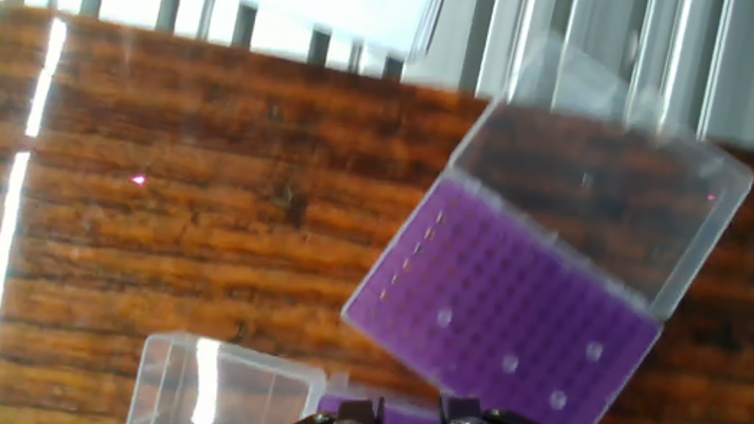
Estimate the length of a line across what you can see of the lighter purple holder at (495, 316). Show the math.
True span ≈ 12.1 cm
Edges: (393, 242), (611, 401)
Apparent span = √((611 − 393)² + (401 − 242)²) = 270 px
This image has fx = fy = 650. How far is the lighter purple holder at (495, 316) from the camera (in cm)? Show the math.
Distance = focal length × true span ÷ apparent span = 650 × 12.1 ÷ 270 = 29.1 cm
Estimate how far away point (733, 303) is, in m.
0.339
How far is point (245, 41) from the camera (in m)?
0.337
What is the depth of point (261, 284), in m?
0.336
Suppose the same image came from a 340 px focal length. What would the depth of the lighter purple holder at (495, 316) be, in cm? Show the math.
Distance = focal length × true span ÷ apparent span = 340 × 12.1 ÷ 270 = 15.2 cm
